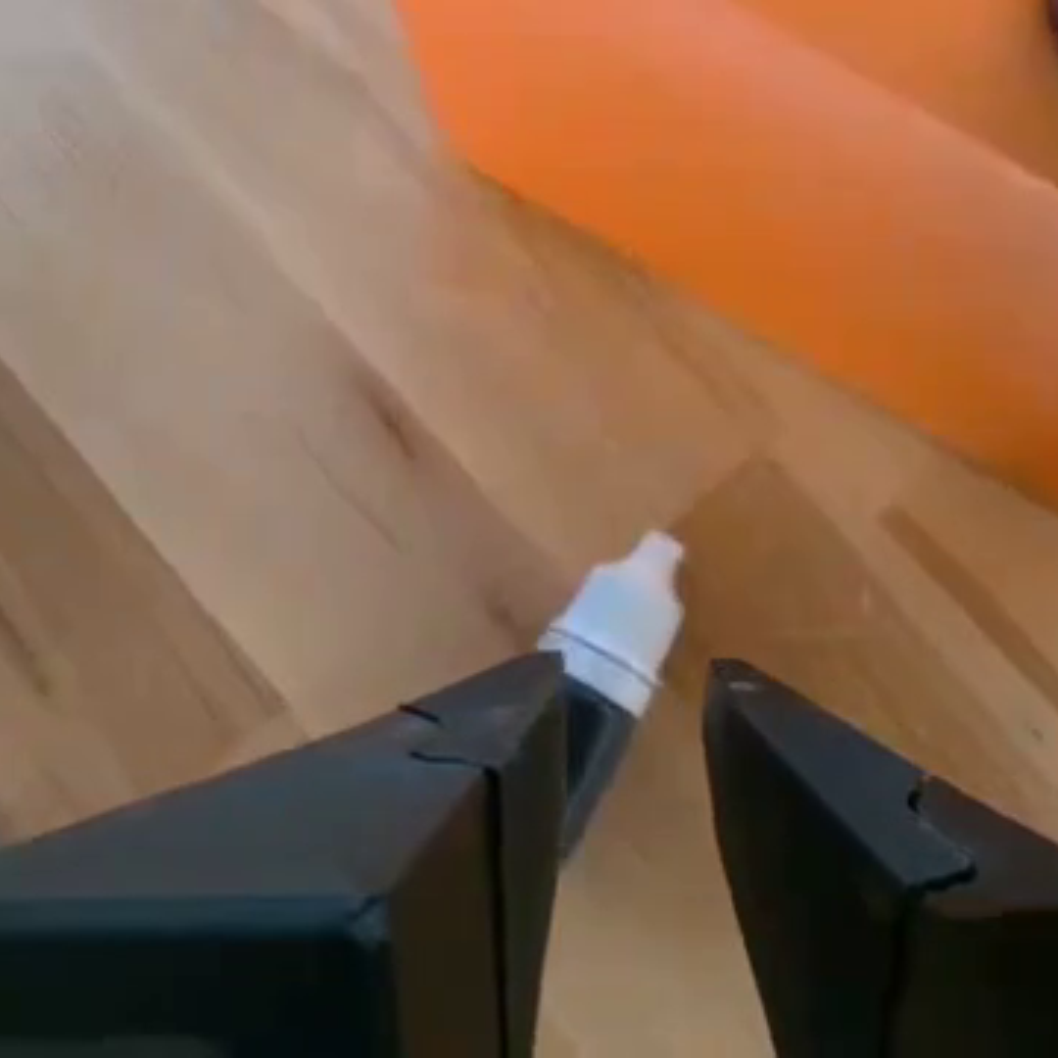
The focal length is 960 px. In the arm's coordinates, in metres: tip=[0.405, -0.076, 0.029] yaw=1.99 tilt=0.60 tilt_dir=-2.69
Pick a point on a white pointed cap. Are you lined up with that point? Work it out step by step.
White pointed cap: pixel (627, 601)
Going straight down, the gripper lands at: (638, 701)
Offset right in the image: about -0.002 m
Offset up in the image: about 0.014 m
Image right, in the arm's axes = (cos(yaw), sin(yaw)) = (cos(1.99), sin(1.99)) = (-0.407, 0.913)
Image up, in the arm's axes = (-sin(yaw), cos(yaw)) = (-0.913, -0.407)
Move = offset right * image right + offset up * image up = -0.002 * (-0.407, 0.913) + 0.014 * (-0.913, -0.407) = (-0.012, -0.008) m
Target = tip + move = (0.405, -0.076) + (-0.012, -0.008) = (0.393, -0.084) m
Distance to move = sqrt((-0.012)^2 + (-0.008)^2) = 0.014 m
Lined up (within 0.02 m)? 0.014 < 0.02, so yes
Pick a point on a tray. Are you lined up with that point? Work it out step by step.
Tray: pixel (921, 268)
Going straight down, the gripper lands at: (638, 701)
Offset right in the image: about 0.033 m
Offset up in the image: about 0.050 m
Image right, in the arm's axes = (cos(yaw), sin(yaw)) = (cos(1.99), sin(1.99)) = (-0.407, 0.913)
Image up, in the arm's axes = (-sin(yaw), cos(yaw)) = (-0.913, -0.407)
Move = offset right * image right + offset up * image up = 0.033 * (-0.407, 0.913) + 0.050 * (-0.913, -0.407) = (-0.059, 0.010) m
Target = tip + move = (0.405, -0.076) + (-0.059, 0.010) = (0.346, -0.066) m
Distance to move = sqrt((-0.059)^2 + 0.010^2) = 0.060 m
Lined up (within 0.02 m)? 0.060 >= 0.02, so no
